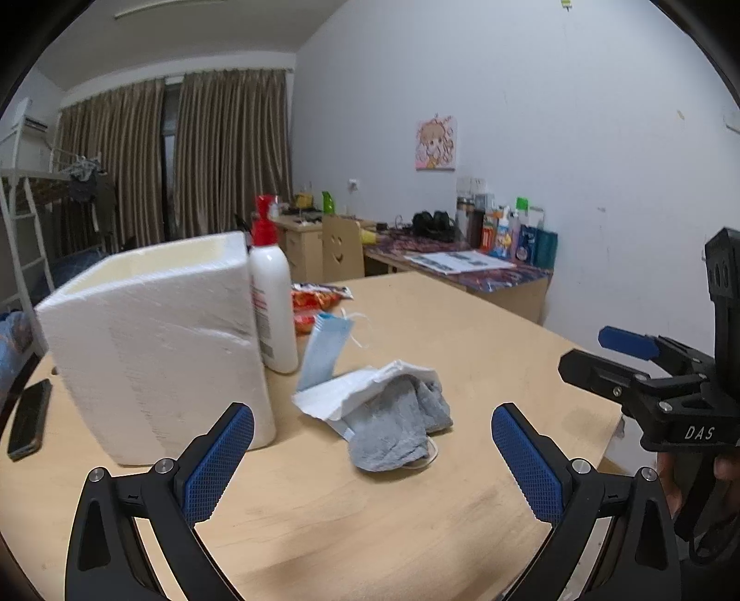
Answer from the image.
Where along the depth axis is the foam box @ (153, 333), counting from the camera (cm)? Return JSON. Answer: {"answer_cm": 14.3}
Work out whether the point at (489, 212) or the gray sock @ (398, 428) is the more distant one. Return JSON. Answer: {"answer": "point at (489, 212)"}
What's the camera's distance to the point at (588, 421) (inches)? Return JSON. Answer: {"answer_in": 9.6}
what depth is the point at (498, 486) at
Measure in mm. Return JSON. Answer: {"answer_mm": 189}
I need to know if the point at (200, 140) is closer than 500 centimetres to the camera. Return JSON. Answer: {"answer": true}
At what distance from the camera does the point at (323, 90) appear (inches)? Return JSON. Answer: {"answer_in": 83.6}
